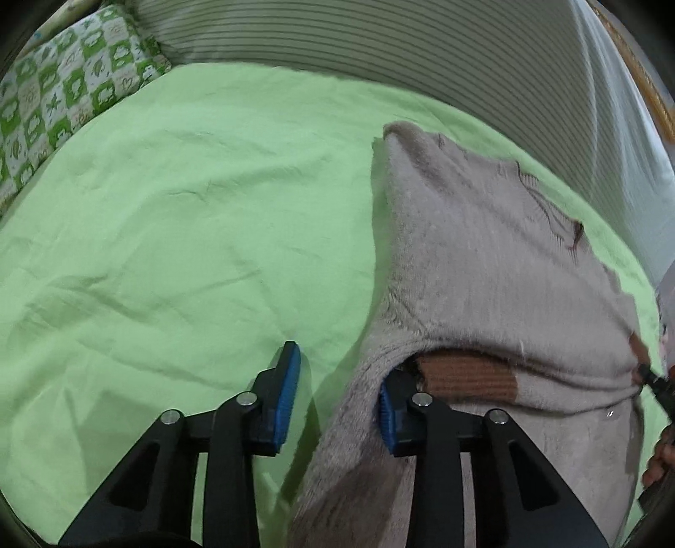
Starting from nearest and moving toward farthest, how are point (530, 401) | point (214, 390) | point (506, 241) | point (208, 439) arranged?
1. point (208, 439)
2. point (214, 390)
3. point (530, 401)
4. point (506, 241)

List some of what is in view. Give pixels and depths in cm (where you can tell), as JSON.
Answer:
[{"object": "green sheet", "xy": [169, 211], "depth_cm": 12.1}, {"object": "green checked pillow", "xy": [63, 84]}, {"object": "beige knitted sweater", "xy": [485, 253], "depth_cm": 15.9}, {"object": "striped bolster", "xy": [380, 51]}]

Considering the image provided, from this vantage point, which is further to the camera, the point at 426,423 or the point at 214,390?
the point at 214,390

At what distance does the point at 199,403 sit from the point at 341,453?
0.194ft

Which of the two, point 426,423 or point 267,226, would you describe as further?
point 267,226

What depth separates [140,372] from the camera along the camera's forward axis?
0.082 metres

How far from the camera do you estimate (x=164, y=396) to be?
0.264 feet

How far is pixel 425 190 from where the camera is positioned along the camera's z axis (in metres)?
0.175

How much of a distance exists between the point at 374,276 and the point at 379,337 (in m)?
0.036

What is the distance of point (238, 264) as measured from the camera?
11.7cm

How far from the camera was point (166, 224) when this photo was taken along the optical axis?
11.7cm

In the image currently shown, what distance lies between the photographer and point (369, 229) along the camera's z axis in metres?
0.150

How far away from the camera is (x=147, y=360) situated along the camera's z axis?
85mm

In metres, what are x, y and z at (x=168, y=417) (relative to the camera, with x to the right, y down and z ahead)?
(-0.054, 0.045, 0.064)

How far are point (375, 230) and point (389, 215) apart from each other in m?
0.017

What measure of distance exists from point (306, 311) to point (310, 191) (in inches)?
3.00

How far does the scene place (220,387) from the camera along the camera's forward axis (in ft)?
0.293

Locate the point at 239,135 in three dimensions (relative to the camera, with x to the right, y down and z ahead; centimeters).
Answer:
(-6.9, -10.7, 16.2)
